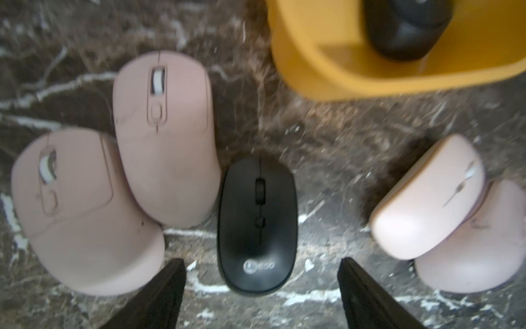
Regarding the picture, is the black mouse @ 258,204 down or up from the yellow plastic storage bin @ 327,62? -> Down
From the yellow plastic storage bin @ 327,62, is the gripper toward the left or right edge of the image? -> Left
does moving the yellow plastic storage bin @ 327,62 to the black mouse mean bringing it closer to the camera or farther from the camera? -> Farther
